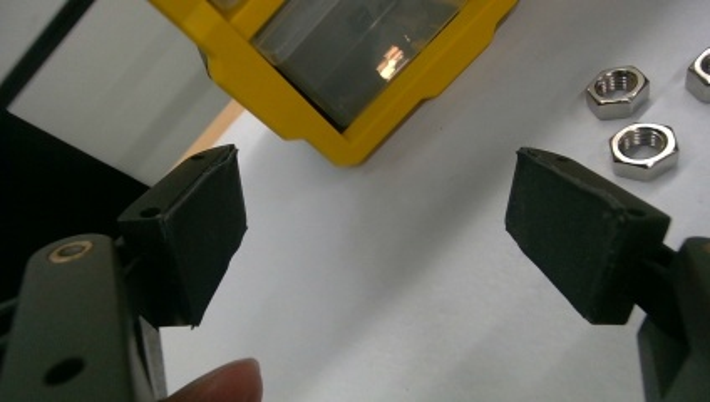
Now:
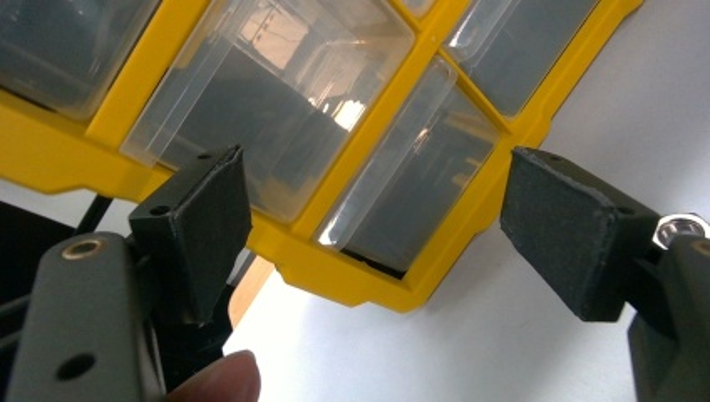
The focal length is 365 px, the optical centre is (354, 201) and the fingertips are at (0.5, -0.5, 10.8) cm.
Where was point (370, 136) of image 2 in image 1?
out of view
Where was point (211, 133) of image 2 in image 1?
out of view
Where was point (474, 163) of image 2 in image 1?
[434, 24]
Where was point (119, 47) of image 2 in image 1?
out of view
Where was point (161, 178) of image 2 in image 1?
out of view
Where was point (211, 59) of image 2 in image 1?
out of view
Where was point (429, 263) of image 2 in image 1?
[371, 119]
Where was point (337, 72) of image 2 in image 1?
out of view
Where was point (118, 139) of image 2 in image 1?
out of view
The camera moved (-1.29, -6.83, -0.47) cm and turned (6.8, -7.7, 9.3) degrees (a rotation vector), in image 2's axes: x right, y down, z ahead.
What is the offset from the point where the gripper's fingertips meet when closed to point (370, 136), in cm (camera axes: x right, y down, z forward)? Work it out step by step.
Same point in image 1: out of view, so can't triangulate
Depth by eye: about 18.5 cm
Right of the camera = (x - centre x) * depth / focal length = (370 - 354) * 18.5 / 365 = 0.8 cm
Down from the camera = (y - centre y) * depth / focal length = (136 - 201) * 18.5 / 365 = -3.3 cm
Offset = (right, down, depth) - fingertips = (0.8, -3.3, 18.5) - (0.5, -0.5, 10.8) = (0.3, -2.8, 7.7) cm
Between the fingers? no
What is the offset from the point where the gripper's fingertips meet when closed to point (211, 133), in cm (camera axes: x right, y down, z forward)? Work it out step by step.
Same point in image 1: out of view, so can't triangulate
Depth by eye: about 15.6 cm
Right of the camera = (x - centre x) * depth / focal length = (211 - 354) * 15.6 / 365 = -6.1 cm
Down from the camera = (y - centre y) * depth / focal length = (133 - 201) * 15.6 / 365 = -2.9 cm
Offset = (right, down, depth) - fingertips = (-6.1, -2.9, 15.6) - (0.5, -0.5, 10.8) = (-6.6, -2.4, 4.8) cm
Between the fingers? no
